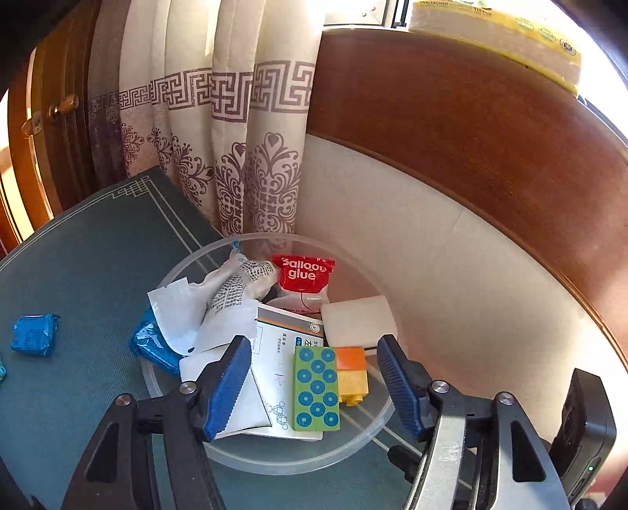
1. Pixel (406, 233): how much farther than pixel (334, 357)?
1.5 in
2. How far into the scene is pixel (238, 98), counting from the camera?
6.4 in
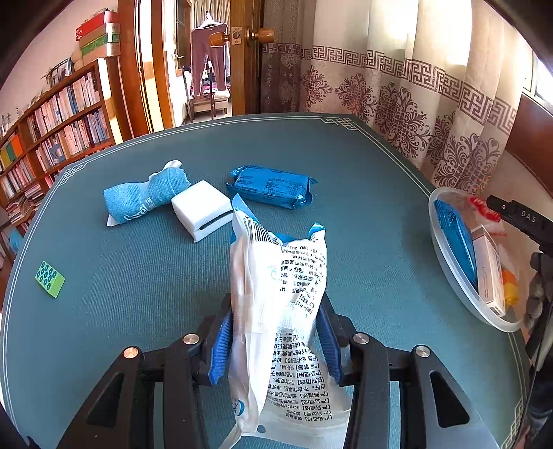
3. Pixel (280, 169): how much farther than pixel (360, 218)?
1.9 in
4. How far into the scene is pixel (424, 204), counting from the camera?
10.2 in
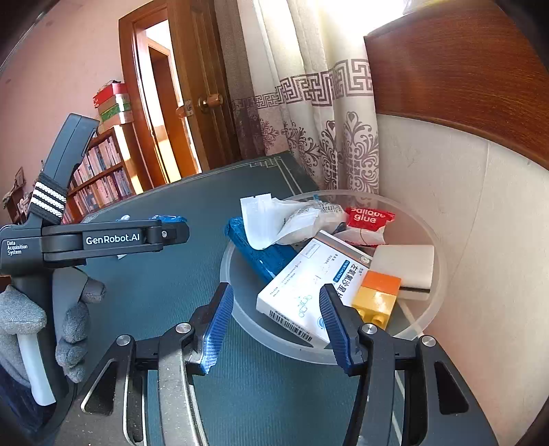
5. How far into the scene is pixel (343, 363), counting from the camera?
2.6 in
